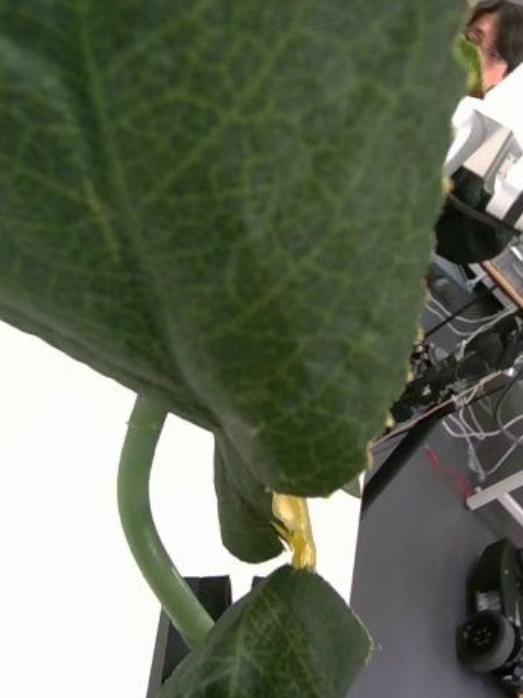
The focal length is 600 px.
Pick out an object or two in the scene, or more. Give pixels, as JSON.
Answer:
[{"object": "curved green stem", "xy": [146, 528]}, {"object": "big leaf", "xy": [172, 114]}]

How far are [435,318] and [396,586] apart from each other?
7.728 feet

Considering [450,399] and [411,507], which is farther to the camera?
[411,507]

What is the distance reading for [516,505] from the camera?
2.811 m

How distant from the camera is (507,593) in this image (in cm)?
223.6

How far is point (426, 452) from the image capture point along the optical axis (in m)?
2.852

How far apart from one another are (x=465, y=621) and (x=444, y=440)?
0.992 meters

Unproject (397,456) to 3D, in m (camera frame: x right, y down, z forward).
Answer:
(0.296, 0.234, 1.336)

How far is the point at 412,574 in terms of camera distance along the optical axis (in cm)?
220.3

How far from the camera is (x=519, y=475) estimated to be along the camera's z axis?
275.1 cm

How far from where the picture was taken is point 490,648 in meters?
2.047

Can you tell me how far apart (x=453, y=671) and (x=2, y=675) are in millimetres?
2029

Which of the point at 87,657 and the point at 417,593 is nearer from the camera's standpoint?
the point at 87,657

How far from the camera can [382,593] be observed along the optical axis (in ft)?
6.595

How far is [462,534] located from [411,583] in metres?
0.572

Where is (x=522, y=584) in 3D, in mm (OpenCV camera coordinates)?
(982, 886, 2345)

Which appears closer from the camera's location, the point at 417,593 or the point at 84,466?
the point at 84,466

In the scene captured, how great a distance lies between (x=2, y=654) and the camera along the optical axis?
1.281 ft
